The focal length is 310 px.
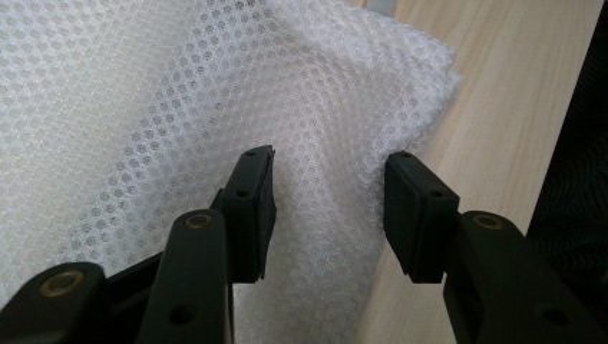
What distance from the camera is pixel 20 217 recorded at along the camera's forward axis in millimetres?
112

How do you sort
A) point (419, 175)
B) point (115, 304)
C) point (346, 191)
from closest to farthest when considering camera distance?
point (115, 304), point (419, 175), point (346, 191)

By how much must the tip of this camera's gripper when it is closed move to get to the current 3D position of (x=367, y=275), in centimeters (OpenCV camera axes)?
(1.4, 3.6, 0.3)

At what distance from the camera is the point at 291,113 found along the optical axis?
11.2 cm

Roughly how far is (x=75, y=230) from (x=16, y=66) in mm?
72

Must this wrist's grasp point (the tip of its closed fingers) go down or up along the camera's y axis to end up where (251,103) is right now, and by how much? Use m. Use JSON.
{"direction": "up", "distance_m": 0.029}

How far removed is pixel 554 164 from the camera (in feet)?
0.47

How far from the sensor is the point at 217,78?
0.408 ft

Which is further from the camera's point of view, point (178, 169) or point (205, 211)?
point (178, 169)

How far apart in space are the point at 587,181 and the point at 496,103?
6.4 centimetres

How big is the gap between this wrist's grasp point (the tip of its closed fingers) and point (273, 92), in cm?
4.4

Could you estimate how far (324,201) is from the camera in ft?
0.34

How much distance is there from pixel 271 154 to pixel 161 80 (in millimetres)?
60

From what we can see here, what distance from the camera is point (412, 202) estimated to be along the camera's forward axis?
7.6cm

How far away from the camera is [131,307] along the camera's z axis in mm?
62

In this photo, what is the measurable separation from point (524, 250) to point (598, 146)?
0.13 meters

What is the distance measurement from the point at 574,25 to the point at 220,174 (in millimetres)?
174

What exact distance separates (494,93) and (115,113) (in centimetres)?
15.9

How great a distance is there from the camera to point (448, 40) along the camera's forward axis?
0.14m

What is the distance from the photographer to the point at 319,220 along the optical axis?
0.10m

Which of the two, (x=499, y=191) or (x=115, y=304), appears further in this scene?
(x=499, y=191)

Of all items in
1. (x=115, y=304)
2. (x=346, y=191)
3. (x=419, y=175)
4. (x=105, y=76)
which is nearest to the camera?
(x=115, y=304)

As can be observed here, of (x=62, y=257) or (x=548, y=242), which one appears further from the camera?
(x=548, y=242)

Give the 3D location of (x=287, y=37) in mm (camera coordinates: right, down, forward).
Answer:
(-7, -53, 123)

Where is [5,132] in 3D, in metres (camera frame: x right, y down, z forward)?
(-0.111, -0.015, 0.115)

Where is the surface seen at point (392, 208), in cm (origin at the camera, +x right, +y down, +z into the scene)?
(2.6, 1.1, 9.0)

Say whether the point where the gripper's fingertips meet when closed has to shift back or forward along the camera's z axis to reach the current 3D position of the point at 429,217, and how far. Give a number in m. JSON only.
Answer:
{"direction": "back", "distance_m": 0.039}
